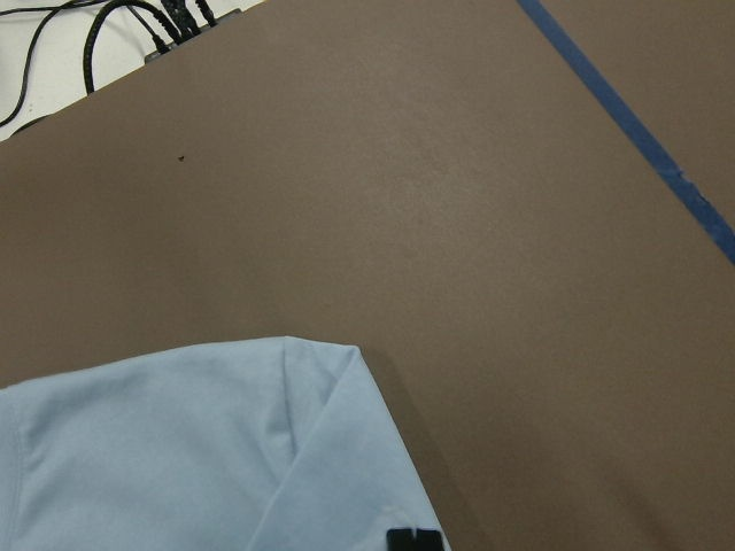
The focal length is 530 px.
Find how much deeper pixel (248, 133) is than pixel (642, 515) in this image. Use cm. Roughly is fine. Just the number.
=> 9
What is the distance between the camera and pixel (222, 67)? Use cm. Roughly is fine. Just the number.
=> 32
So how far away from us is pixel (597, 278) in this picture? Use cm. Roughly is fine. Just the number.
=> 24
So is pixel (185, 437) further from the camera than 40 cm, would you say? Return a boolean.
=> false
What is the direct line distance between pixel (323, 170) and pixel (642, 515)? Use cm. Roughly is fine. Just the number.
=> 22
